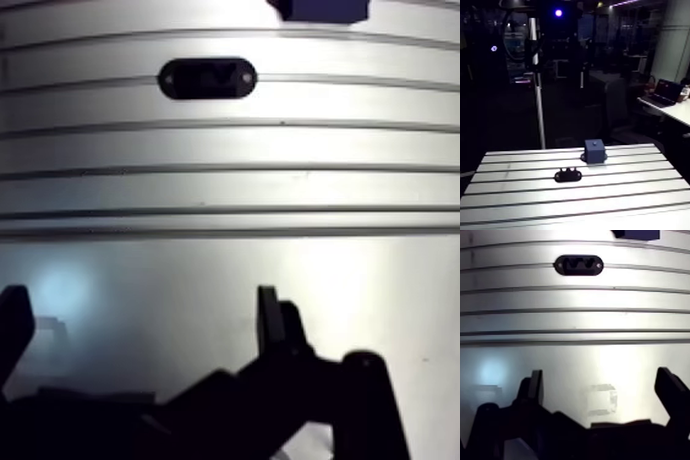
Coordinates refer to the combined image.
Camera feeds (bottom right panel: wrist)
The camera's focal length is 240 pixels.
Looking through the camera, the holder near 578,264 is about 463mm away.
